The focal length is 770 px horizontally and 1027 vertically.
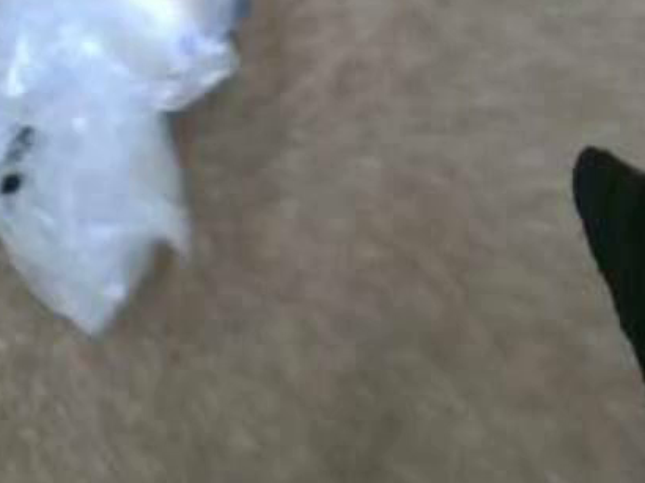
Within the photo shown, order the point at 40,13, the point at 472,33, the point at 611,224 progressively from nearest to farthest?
the point at 611,224 → the point at 40,13 → the point at 472,33

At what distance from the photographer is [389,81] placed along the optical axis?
278 mm

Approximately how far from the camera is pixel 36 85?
0.679 ft

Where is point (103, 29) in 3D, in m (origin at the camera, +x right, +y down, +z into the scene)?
(-0.063, -0.046, 0.211)

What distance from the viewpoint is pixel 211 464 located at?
0.24 metres

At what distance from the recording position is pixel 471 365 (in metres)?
0.25

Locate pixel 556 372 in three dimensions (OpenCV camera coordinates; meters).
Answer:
(0.070, 0.029, 0.248)

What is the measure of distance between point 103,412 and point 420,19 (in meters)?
0.15

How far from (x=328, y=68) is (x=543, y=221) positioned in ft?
0.27

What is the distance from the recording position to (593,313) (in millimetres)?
253

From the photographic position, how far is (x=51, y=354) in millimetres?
251

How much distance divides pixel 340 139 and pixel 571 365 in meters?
0.09

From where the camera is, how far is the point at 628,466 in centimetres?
24.0

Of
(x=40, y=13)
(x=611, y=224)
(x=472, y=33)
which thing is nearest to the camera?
(x=611, y=224)

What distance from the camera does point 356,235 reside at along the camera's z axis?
26.1 cm

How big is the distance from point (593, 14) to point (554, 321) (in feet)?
0.29

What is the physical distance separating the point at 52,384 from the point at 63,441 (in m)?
0.01

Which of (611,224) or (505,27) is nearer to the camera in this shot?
(611,224)

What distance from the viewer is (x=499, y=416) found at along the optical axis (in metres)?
0.24

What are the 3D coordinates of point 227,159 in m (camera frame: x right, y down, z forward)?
(-0.035, -0.022, 0.269)

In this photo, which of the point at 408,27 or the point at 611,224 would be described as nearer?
the point at 611,224

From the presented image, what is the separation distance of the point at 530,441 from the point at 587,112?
88 millimetres
